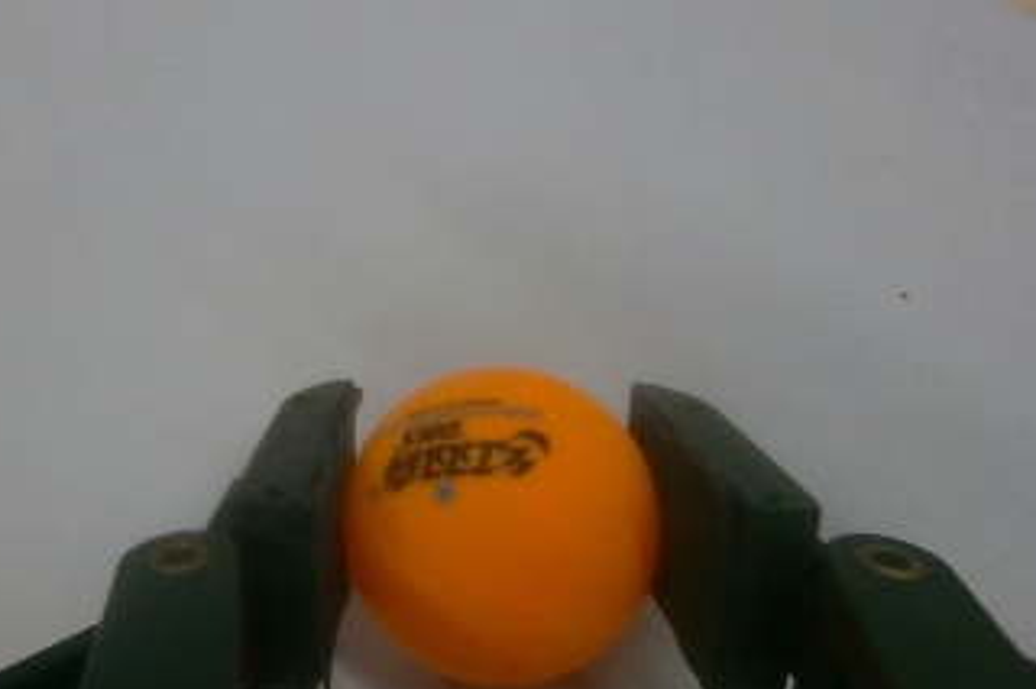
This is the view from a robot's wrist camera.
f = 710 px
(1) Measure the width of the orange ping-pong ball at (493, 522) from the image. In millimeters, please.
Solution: 35
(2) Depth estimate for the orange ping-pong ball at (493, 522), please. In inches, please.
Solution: 2.7
